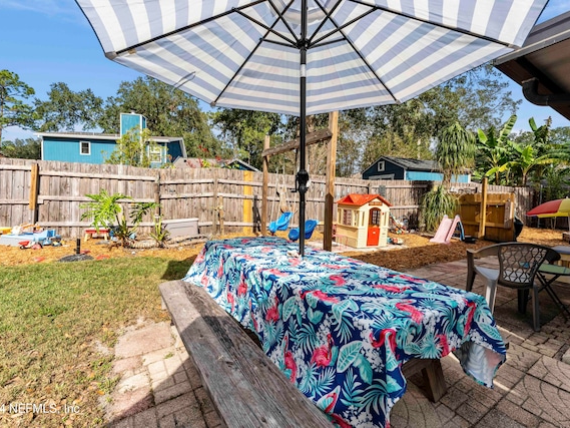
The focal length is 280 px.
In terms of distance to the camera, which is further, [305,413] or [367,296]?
[367,296]

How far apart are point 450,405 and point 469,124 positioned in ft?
95.0

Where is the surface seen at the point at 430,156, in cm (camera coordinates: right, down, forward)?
(1427, -559, 2762)

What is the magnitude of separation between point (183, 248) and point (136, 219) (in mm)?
1322

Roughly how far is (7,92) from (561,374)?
133 ft

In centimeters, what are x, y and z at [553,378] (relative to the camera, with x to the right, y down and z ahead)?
(208, 127, 217)

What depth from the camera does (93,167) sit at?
7310 millimetres

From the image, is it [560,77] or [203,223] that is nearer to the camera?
[560,77]

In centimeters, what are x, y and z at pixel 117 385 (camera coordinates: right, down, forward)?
(-122, 125, 210)

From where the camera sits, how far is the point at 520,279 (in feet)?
10.2

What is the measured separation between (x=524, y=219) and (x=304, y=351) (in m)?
15.2

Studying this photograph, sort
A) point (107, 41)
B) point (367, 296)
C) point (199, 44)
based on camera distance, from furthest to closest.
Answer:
point (199, 44), point (107, 41), point (367, 296)

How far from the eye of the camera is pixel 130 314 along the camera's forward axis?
10.6ft

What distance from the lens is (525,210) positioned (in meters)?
12.6

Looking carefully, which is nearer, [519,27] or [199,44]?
[519,27]

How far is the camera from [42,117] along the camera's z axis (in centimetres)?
3374

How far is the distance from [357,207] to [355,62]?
4.99 m

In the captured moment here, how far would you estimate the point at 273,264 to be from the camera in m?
2.24

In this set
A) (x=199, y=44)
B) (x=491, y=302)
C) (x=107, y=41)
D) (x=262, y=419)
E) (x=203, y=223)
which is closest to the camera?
(x=262, y=419)

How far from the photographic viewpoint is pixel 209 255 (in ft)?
10.3

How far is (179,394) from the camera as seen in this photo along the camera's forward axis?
199cm

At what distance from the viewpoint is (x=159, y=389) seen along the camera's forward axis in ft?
6.72

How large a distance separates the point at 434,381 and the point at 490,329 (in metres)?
0.58
